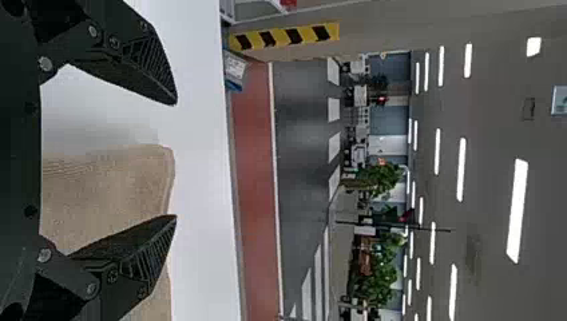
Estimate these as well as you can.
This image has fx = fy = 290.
What's the camera depth reading for the towel at (100, 194)?
A. 1.04m B. 0.67m C. 0.27m D. 0.43m
=> C. 0.27m
What distance is the surface at (551, 282) from the camera at?
A. 4.56m B. 1.05m C. 2.80m D. 1.72m
=> C. 2.80m
Find the depth of the surface at (332, 90).
A. 11.32m B. 18.27m C. 4.35m D. 7.02m
=> D. 7.02m
Verify: the surface at (486, 237) has smaller depth from the camera than the surface at (281, 260).
A. Yes B. No
=> B. No
